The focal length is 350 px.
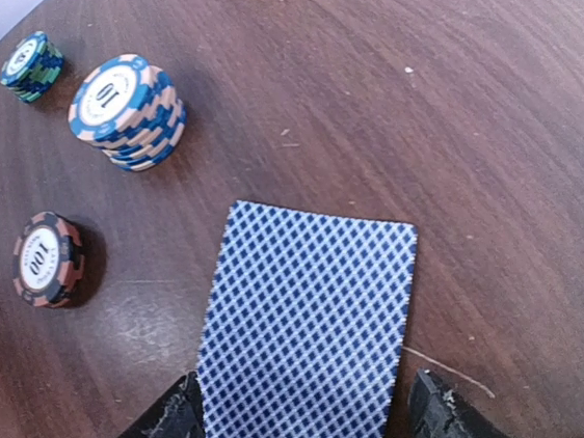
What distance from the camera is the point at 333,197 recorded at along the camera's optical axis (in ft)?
0.388

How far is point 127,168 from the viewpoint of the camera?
0.443 ft

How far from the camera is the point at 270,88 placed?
0.446ft

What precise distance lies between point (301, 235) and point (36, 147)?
15.7cm

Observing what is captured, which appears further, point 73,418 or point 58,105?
point 58,105

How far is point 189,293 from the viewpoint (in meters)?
0.118

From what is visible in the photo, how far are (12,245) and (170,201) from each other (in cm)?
10.1

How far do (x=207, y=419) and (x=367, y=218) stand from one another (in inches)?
3.41

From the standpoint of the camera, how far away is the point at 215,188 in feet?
0.418

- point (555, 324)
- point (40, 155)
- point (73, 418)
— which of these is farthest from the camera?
point (40, 155)

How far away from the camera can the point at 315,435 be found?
3.80 inches

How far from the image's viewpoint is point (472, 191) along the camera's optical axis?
0.359ft

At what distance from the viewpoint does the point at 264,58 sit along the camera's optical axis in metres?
0.141

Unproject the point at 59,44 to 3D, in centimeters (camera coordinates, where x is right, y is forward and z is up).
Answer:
(-16.0, 18.4, 11.7)

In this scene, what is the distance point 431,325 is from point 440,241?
0.027m

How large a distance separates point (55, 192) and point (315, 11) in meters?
0.151

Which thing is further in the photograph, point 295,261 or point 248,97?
point 248,97

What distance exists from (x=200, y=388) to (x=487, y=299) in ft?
0.309

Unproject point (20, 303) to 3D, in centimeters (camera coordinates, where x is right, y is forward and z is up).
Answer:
(-13.1, 13.2, -4.2)

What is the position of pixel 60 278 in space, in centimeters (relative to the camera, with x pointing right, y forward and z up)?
(-9.0, 11.6, -2.4)

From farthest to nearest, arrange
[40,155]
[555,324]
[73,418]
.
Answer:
[40,155], [73,418], [555,324]

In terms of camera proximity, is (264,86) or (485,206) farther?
(264,86)

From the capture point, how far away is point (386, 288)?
10.5cm
